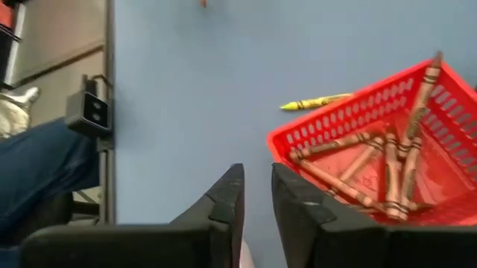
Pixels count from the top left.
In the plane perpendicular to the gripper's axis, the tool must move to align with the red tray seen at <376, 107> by 12 cm to the right and 0 cm up.
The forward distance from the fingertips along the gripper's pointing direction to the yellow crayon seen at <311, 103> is 16 cm.
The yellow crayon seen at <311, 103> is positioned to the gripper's right.
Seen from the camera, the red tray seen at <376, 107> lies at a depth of 22 cm.
